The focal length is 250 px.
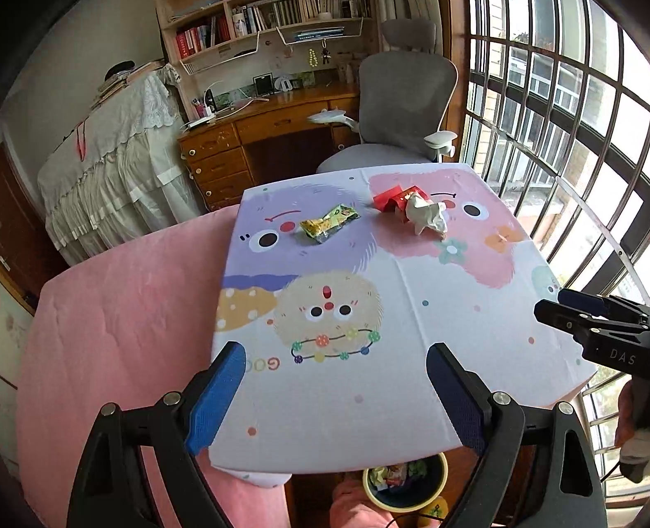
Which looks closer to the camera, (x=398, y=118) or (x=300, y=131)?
(x=398, y=118)

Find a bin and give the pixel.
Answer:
[401, 484]

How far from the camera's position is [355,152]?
112.5 centimetres

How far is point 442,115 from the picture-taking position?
842 mm

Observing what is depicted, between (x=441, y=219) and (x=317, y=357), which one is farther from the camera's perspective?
(x=441, y=219)

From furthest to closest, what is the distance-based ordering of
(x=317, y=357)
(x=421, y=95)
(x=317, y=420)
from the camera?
1. (x=421, y=95)
2. (x=317, y=357)
3. (x=317, y=420)

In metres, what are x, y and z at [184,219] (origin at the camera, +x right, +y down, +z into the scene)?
(-0.898, -0.291, 1.424)

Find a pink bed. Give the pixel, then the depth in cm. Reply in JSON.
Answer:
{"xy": [119, 327], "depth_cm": 62.1}

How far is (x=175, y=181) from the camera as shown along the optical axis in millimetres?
1286

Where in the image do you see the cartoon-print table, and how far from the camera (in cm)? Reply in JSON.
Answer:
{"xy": [407, 389], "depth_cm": 31.1}

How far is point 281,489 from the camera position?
0.386 metres

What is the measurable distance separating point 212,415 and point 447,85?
46.19 inches

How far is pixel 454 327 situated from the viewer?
35.5 centimetres

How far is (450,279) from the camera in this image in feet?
1.357

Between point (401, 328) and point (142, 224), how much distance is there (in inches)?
68.79

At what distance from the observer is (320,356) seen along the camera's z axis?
36.3 centimetres

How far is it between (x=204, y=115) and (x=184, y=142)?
257mm

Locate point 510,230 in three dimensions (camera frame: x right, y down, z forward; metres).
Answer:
(0.425, -0.085, 0.469)

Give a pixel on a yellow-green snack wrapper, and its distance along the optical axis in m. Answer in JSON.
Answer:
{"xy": [328, 222], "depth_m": 0.511}

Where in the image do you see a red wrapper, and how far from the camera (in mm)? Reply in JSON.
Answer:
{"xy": [393, 198], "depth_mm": 501}

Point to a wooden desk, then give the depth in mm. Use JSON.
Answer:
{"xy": [263, 133], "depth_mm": 1213}

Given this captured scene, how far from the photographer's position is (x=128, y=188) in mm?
1144

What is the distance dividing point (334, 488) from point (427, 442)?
0.697 meters
